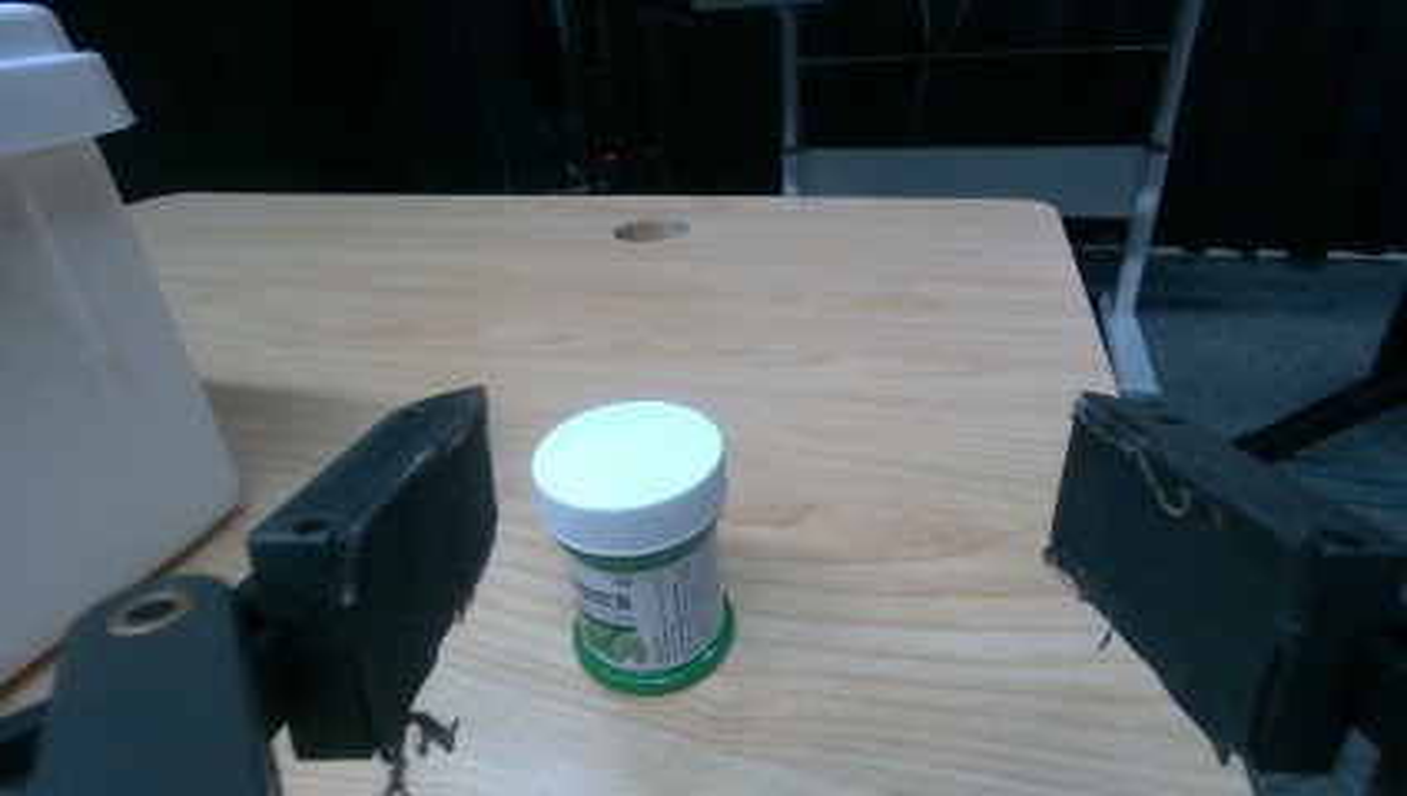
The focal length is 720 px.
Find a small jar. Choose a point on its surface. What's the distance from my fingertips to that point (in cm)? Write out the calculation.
Where the fingertips would meet: pixel (759, 439), depth ≈ 11.2 cm
Small jar: pixel (628, 462), depth ≈ 14.9 cm
Ahead = object depth − fingertip depth = 14.9 − 11.2 = 3.7 cm
Right of the fingertips ≈ -2.4 cm
Down from the fingertips ≈ 0.7 cm
Total distance = √(ahead² + right² + down²) = √(3.7² + (-2.4)² + 0.7²) = 4.5 cm
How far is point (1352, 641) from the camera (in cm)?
6.2
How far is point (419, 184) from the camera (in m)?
2.166
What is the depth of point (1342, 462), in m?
1.268
